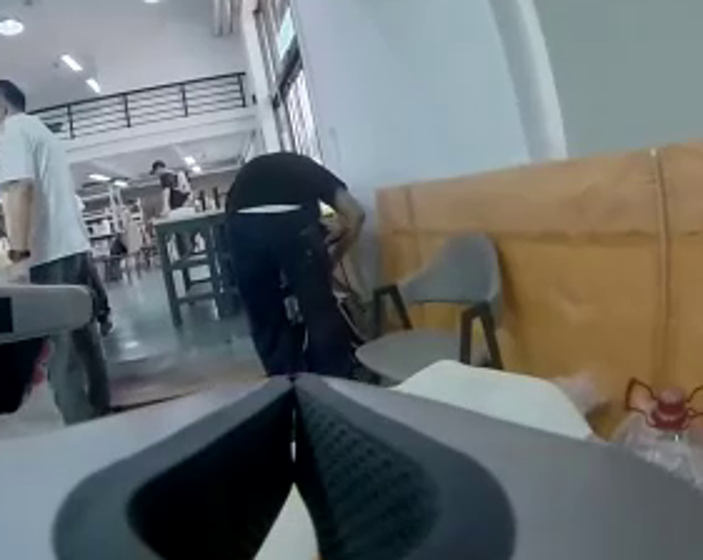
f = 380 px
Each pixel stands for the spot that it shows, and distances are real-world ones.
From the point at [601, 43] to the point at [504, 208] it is 0.64 m.
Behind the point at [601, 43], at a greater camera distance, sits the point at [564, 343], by 0.29 m.
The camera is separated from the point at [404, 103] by 1.80 m.
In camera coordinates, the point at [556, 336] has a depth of 1.25 m.
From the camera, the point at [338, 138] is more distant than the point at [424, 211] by 0.96 m.
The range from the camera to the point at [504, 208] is 1.33 m.
